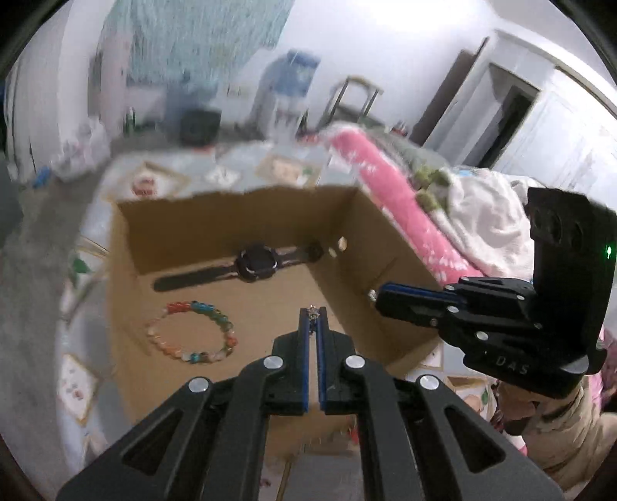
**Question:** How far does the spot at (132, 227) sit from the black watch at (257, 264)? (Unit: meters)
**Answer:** Roughly 0.149m in a straight line.

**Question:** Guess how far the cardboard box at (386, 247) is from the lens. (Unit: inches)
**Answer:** The camera is 11.0in from the cardboard box at (386, 247).

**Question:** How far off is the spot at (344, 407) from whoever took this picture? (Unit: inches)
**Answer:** It's 2.5in away.

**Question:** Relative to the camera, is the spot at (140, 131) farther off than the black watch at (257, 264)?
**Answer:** yes

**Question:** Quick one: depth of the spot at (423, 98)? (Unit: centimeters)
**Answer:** That's 173.8cm.

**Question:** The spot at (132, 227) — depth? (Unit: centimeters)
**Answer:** That's 17.3cm.

